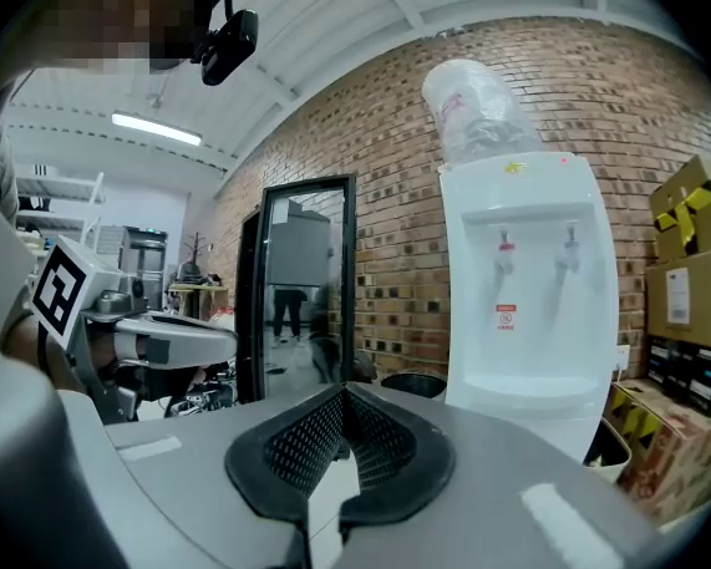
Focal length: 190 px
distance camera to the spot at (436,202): 0.728 metres
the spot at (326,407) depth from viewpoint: 0.084 metres
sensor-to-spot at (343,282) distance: 0.594 metres
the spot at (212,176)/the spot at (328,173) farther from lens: the spot at (212,176)
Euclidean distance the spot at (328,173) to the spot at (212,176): 3.330 metres
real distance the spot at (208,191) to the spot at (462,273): 4.273 metres
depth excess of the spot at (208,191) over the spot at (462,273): 2.508 metres
